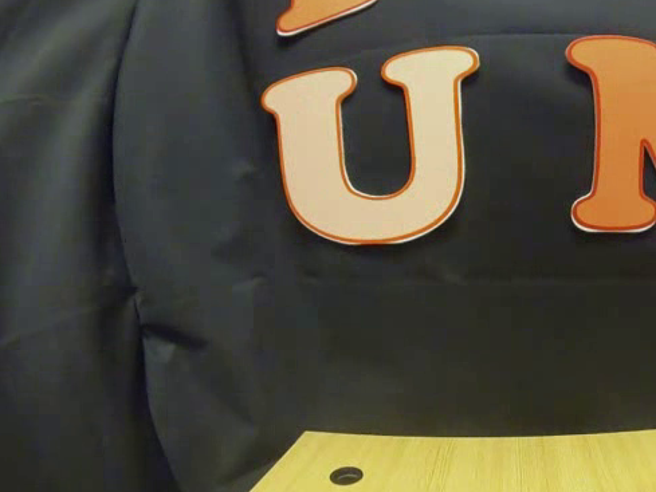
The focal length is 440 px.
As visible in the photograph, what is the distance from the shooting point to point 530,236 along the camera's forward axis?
0.524 m

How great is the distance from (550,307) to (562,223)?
140 millimetres

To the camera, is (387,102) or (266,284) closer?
(387,102)

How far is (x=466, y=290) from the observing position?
57.3cm

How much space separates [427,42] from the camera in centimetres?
53.3

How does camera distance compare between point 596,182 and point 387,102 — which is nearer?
point 596,182

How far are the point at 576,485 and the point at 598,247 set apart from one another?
0.404m

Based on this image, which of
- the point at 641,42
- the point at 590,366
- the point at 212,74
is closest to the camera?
the point at 641,42

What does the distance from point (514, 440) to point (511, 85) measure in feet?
2.100

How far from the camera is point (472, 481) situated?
1.678 ft

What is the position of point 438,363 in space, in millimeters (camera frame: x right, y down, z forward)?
(165, 205, 611)

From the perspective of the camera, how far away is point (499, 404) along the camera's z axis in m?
0.584

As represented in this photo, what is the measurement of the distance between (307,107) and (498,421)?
2.087 ft

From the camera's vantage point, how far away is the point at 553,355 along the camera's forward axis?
0.537 m

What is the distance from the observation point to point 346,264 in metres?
0.637

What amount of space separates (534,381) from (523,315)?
127 millimetres

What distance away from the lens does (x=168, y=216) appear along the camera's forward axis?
599mm

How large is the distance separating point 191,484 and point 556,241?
26.81 inches

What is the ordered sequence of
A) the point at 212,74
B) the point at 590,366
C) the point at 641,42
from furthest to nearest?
1. the point at 212,74
2. the point at 590,366
3. the point at 641,42

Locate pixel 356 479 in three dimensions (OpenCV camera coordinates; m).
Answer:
(0.021, 0.405, 0.571)

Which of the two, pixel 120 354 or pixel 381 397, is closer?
pixel 120 354

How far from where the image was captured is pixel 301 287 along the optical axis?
0.677 metres

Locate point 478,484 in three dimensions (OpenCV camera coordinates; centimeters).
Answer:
(20.1, 39.7, 50.2)
